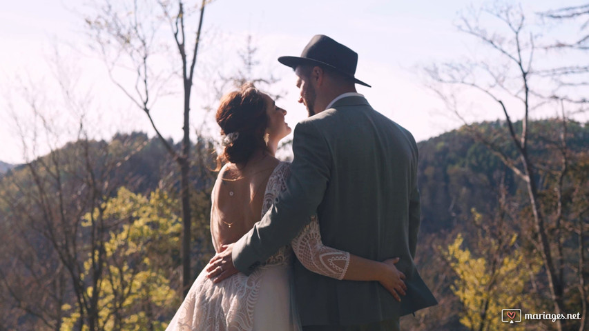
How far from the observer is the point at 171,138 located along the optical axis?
67.5 feet

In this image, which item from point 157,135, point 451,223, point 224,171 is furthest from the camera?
point 451,223

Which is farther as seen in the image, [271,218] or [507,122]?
[507,122]

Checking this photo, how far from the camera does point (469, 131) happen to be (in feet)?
43.6

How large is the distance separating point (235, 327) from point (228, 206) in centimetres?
47

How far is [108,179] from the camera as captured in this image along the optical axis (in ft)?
32.5

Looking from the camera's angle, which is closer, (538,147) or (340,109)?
(340,109)

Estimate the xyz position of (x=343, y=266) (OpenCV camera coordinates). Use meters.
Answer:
(0.17, 0.36, 2.09)

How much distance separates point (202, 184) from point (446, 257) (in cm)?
1111

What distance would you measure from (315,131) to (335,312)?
0.65 m

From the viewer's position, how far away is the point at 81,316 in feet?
31.6

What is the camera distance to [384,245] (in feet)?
7.26

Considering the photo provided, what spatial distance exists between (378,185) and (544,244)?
11.7 metres

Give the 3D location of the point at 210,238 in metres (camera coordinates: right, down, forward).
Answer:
(-1.83, 1.58, 12.95)

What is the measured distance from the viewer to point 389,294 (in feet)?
7.25

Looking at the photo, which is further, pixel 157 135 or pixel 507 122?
pixel 507 122

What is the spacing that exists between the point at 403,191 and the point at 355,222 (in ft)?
0.83

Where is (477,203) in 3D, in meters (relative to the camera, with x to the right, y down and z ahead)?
(11.44, 2.35, 37.31)

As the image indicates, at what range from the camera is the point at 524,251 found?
15305 mm

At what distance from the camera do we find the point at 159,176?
37.7 feet

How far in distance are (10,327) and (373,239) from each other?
26237 millimetres

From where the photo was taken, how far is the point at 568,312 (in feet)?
44.5

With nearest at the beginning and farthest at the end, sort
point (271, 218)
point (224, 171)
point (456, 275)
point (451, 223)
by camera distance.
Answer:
point (271, 218) → point (224, 171) → point (456, 275) → point (451, 223)
